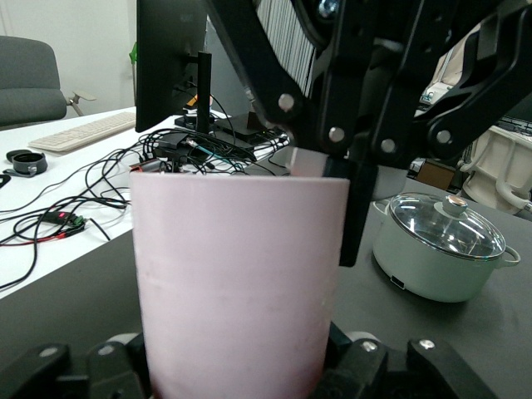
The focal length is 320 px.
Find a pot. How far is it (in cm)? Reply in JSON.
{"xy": [436, 248], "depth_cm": 59.9}
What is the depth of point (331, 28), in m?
0.11
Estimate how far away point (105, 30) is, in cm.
216.1
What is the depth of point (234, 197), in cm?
8.3
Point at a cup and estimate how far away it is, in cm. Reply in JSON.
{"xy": [237, 253], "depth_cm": 8.3}
